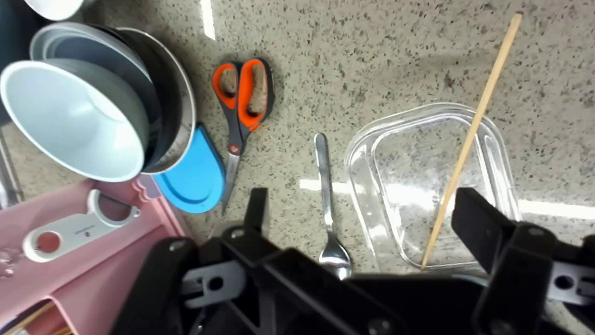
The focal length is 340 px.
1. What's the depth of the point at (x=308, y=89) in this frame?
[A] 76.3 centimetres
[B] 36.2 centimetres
[B]
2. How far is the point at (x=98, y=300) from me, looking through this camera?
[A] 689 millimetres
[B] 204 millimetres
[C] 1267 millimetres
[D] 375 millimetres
[D]
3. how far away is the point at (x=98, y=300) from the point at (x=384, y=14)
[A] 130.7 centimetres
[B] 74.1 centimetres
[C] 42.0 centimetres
[C]
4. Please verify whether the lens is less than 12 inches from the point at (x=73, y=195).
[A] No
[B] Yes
[A]
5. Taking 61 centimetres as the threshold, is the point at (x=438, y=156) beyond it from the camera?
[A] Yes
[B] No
[B]
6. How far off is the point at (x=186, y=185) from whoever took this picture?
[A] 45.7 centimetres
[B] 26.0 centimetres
[A]
